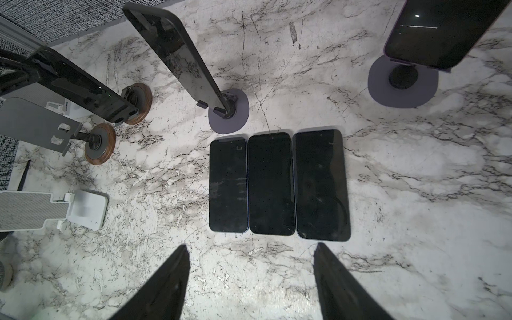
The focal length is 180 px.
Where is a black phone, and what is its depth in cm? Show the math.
Pixel: (269, 148)
Edges: (248, 185), (292, 183)
Size in pixels = √((292 − 248)² + (185 − 183)²) = 44 px
Physical size ≈ 6.9 cm
Distance from the camera = focal length × physical size ÷ size in pixels = 180 × 6.9 ÷ 44 = 28.2 cm
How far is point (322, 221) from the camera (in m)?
0.247
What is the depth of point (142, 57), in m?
0.437
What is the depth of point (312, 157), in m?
0.265
